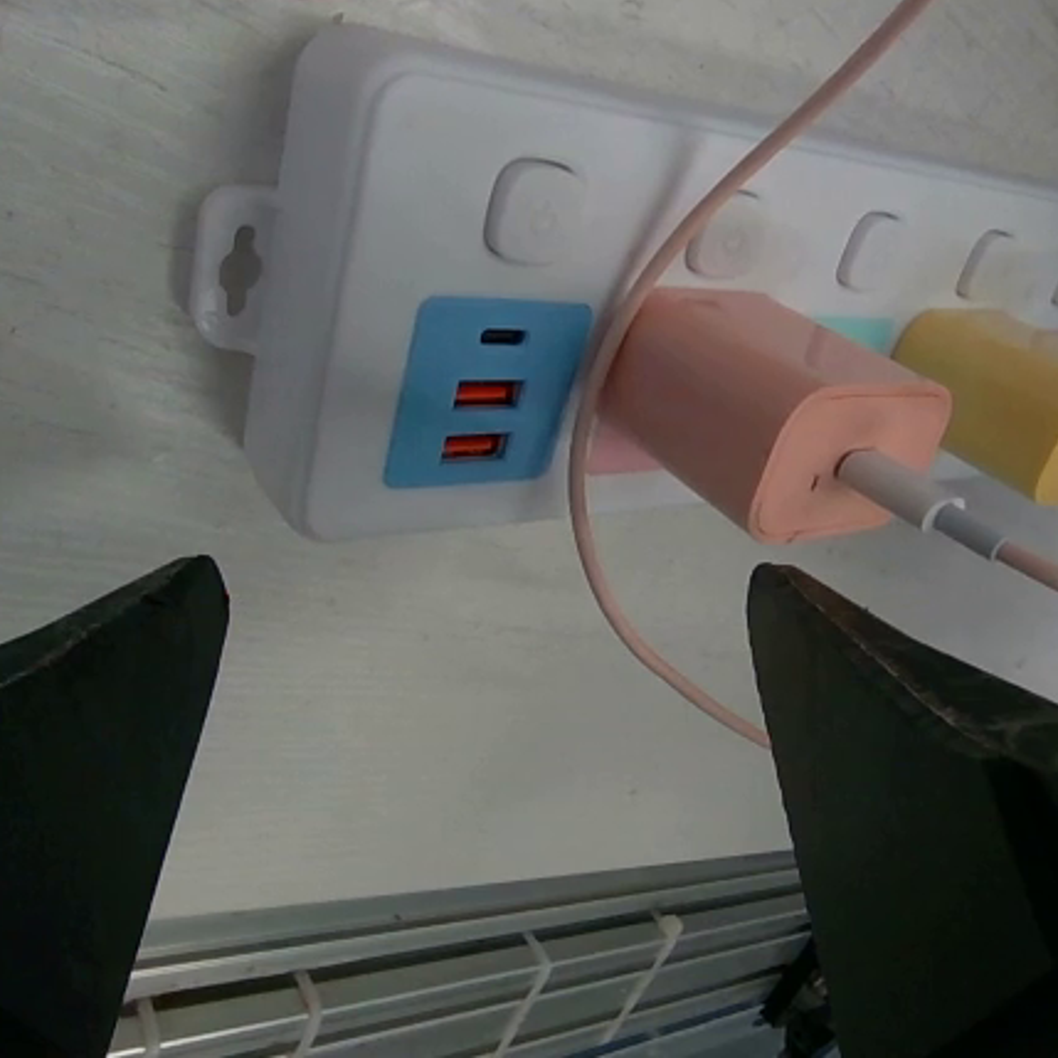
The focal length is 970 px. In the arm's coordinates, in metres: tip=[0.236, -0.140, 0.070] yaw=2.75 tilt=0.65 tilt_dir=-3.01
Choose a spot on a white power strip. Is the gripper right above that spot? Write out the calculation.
White power strip: pixel (450, 176)
Where the gripper would land: (411, 511)
Error right in the picture: about 0.009 m
Error up in the picture: about 0.057 m
Picture right, in the arm's axes = (cos(yaw), sin(yaw)) = (cos(2.75), sin(2.75)) = (-0.924, 0.382)
Picture up, in the arm's axes = (-sin(yaw), cos(yaw)) = (-0.382, -0.924)
Move = error right * picture right + error up * picture up = 0.009 * (-0.924, 0.382) + 0.057 * (-0.382, -0.924) = (-0.030, -0.049) m
Target = tip + move = (0.236, -0.140) + (-0.030, -0.049) = (0.206, -0.189) m
Distance to move = sqrt((-0.030)^2 + (-0.049)^2) = 0.057 m
Lined up (within 0.02 m)? 0.057 >= 0.02, so no
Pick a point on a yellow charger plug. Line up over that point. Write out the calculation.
Yellow charger plug: pixel (1037, 398)
Where the gripper would land: (411, 511)
Error right in the picture: about 0.121 m
Error up in the picture: about 0.003 m
Picture right, in the arm's axes = (cos(yaw), sin(yaw)) = (cos(2.75), sin(2.75)) = (-0.924, 0.382)
Picture up, in the arm's axes = (-sin(yaw), cos(yaw)) = (-0.382, -0.924)
Move = error right * picture right + error up * picture up = 0.121 * (-0.924, 0.382) + 0.003 * (-0.382, -0.924) = (-0.113, 0.043) m
Target = tip + move = (0.236, -0.140) + (-0.113, 0.043) = (0.123, -0.097) m
Distance to move = sqrt((-0.113)^2 + 0.043^2) = 0.121 m
Lined up before moving (within 0.02 m)? 0.121 >= 0.02, so no
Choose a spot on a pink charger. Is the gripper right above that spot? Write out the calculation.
Pink charger: pixel (746, 398)
Where the gripper would land: (411, 511)
Error right in the picture: about 0.040 m
Error up in the picture: about 0.026 m
Picture right, in the arm's axes = (cos(yaw), sin(yaw)) = (cos(2.75), sin(2.75)) = (-0.924, 0.382)
Picture up, in the arm's axes = (-sin(yaw), cos(yaw)) = (-0.382, -0.924)
Move = error right * picture right + error up * picture up = 0.040 * (-0.924, 0.382) + 0.026 * (-0.382, -0.924) = (-0.047, -0.009) m
Target = tip + move = (0.236, -0.140) + (-0.047, -0.009) = (0.189, -0.149) m
Distance to move = sqrt((-0.047)^2 + (-0.009)^2) = 0.048 m
Lined up (within 0.02 m)? 0.048 >= 0.02, so no
